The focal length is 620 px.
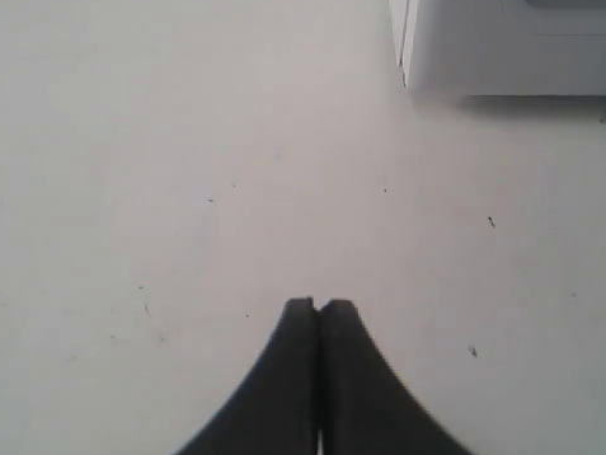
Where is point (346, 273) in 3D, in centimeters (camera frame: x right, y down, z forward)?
(2.0, 2.1, 28.5)

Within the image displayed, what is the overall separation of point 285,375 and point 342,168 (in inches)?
9.89

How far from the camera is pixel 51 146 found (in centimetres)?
34.3

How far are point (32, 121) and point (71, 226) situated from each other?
3.66 inches

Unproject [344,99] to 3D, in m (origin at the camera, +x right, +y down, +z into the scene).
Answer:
(0.026, -0.078, 0.378)

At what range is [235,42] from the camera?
1.382 feet

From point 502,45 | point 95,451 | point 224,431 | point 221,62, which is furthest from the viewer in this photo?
point 221,62

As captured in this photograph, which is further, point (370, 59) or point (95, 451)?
point (370, 59)

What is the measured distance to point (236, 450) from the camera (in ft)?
0.236

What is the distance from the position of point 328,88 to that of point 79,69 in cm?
15.9

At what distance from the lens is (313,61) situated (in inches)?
16.00

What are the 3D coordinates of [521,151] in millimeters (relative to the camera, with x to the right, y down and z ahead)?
(122, -42, 346)

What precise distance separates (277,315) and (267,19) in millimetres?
256

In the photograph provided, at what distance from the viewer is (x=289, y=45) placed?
42.0cm

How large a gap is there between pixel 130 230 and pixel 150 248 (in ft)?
0.052

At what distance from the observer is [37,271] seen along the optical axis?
11.15 inches

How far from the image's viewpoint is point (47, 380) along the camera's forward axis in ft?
0.811

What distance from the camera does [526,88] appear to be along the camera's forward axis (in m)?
0.339

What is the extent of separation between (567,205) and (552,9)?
98 millimetres

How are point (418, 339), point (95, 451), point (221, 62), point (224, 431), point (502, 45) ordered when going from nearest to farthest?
point (224, 431), point (95, 451), point (418, 339), point (502, 45), point (221, 62)

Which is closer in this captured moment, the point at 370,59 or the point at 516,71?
the point at 516,71

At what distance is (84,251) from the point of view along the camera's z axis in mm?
292

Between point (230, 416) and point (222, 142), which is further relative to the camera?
point (222, 142)
